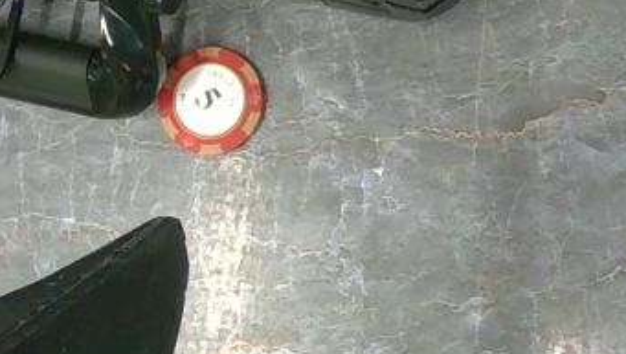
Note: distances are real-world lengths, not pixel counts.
- Euclidean distance point column 46, row 217 to point column 303, row 54: 11.6 centimetres
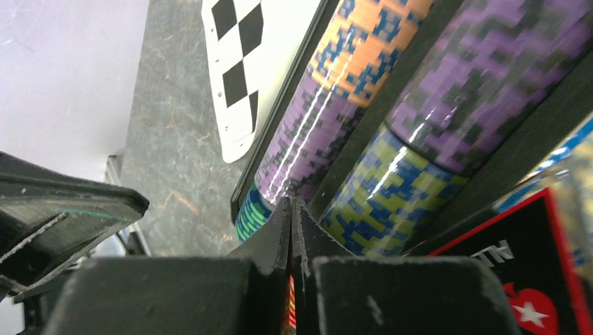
- Euclidean distance point column 433, row 202 to point column 57, row 232: 18.6 centimetres
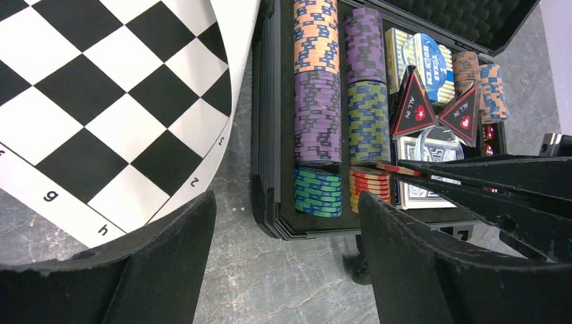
- Euclidean distance point column 406, row 113 to point column 328, row 231: 13.0 centimetres
